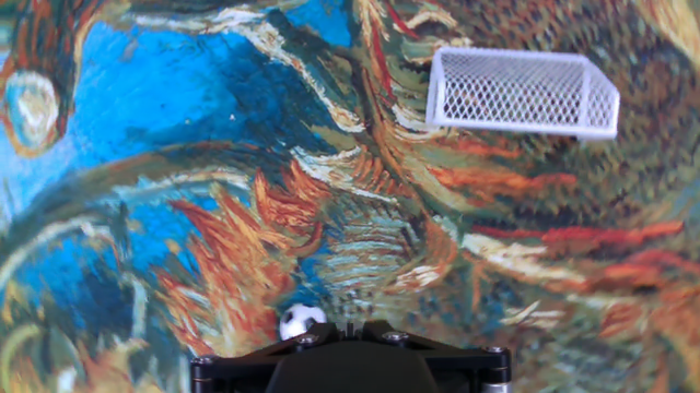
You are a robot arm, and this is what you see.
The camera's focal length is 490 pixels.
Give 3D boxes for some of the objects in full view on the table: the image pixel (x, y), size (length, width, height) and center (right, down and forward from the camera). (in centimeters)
1. white toy soccer goal: [496, 90], [11.6, 6.3, 6.5], [11.3, -7.3, 33.4] cm

